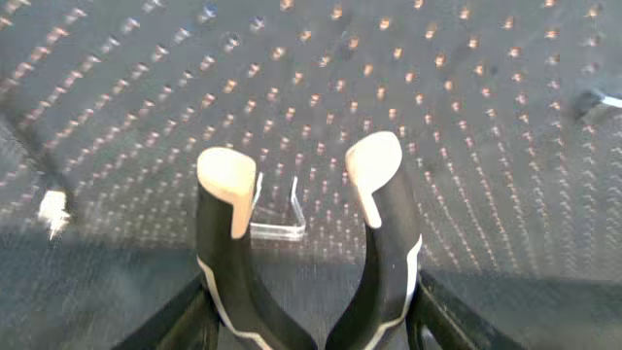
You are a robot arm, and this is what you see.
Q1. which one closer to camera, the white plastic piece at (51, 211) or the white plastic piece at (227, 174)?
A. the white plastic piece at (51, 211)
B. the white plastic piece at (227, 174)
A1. B

